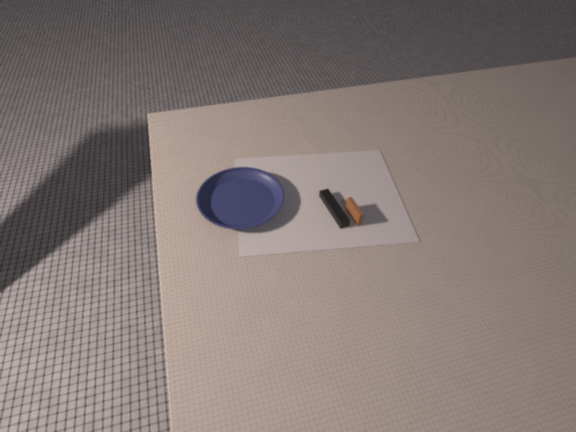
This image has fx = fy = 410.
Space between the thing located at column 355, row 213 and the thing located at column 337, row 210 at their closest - 1.5 cm
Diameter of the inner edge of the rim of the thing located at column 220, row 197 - 18.4 cm
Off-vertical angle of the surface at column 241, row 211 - 90 deg
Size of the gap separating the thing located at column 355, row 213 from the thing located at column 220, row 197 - 13.5 cm
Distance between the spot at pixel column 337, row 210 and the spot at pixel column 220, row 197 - 26.1 cm
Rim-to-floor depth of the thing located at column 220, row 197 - 1.7 cm
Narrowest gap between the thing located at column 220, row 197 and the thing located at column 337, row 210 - 8.0 cm
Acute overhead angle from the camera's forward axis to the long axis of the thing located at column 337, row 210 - 23 deg
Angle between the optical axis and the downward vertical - 43 deg
